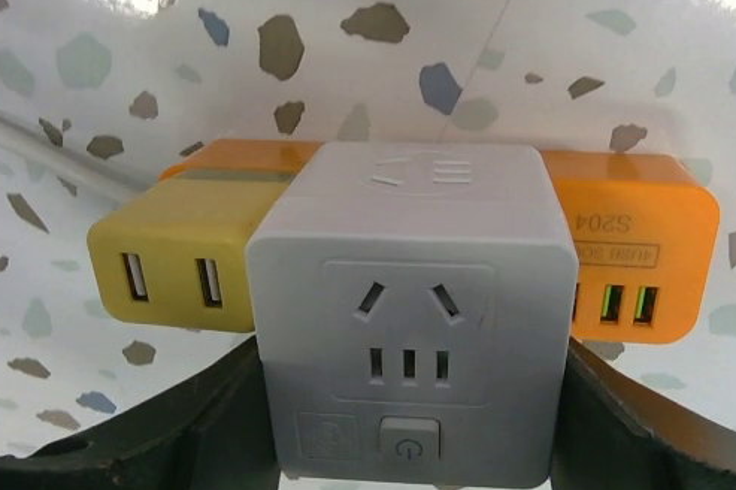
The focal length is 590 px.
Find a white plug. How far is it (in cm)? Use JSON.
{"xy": [414, 266], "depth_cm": 10.1}
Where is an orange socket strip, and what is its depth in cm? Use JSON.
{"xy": [642, 220], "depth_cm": 14.7}
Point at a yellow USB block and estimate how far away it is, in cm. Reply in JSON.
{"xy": [167, 259], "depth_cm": 12.6}
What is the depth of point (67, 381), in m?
0.260
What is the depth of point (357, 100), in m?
0.181
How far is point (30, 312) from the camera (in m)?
0.242
